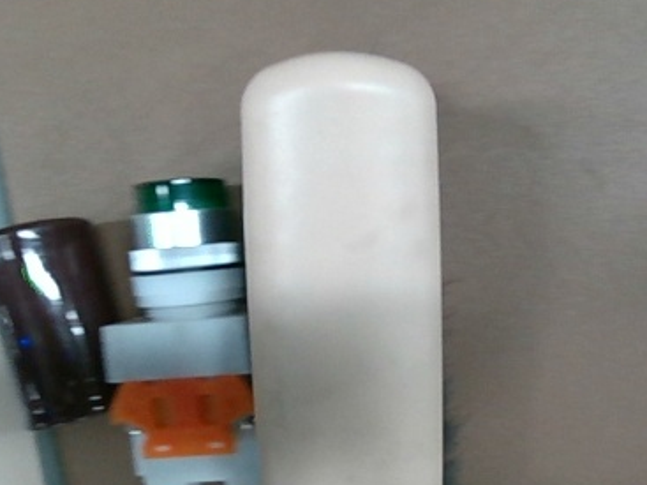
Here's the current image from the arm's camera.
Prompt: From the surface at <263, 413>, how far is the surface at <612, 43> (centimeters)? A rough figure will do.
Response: 13

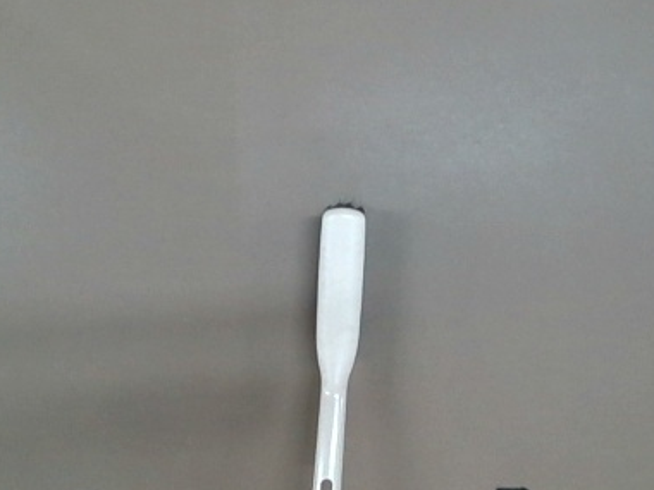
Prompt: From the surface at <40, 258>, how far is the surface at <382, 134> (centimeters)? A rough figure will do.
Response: 35

